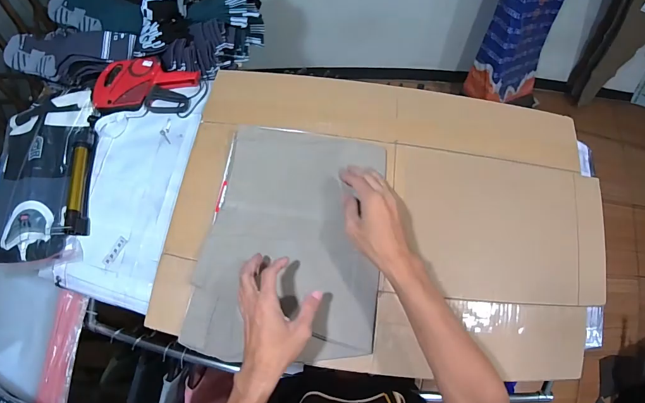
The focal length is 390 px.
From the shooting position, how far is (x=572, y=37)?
4.829 feet

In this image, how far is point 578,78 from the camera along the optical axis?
167.2cm

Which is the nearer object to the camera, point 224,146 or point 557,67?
point 224,146

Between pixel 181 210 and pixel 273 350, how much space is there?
0.306 meters

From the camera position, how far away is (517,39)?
4.373ft

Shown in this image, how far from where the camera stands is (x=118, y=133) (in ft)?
2.262

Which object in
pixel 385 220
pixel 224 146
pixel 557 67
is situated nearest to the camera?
pixel 385 220

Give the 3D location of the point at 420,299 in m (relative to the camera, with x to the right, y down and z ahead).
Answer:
(0.123, 0.121, 0.461)

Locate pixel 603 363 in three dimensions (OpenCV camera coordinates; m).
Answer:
(1.302, 0.748, 1.316)

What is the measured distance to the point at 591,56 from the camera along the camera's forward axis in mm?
1498

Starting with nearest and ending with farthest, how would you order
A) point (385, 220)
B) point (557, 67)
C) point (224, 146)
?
1. point (385, 220)
2. point (224, 146)
3. point (557, 67)

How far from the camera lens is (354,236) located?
523mm

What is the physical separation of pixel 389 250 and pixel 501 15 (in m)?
1.289

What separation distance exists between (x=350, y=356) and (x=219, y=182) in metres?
0.350

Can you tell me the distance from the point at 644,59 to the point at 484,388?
215.0 cm

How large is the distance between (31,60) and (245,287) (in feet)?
2.383

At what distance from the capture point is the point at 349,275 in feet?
1.855

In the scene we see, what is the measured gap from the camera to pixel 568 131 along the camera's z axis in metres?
0.659

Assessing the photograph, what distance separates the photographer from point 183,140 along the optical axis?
0.689 meters

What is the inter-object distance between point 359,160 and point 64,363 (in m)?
0.684

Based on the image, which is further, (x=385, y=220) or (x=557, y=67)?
(x=557, y=67)

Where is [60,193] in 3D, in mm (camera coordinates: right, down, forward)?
(-518, -11, 644)
